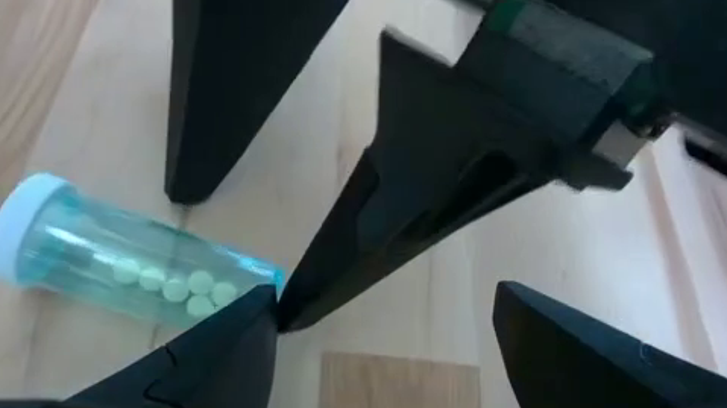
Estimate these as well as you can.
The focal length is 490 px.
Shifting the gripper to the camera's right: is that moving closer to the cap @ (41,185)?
No
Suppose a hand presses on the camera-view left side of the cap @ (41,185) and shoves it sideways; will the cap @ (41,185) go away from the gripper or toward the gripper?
Toward the gripper
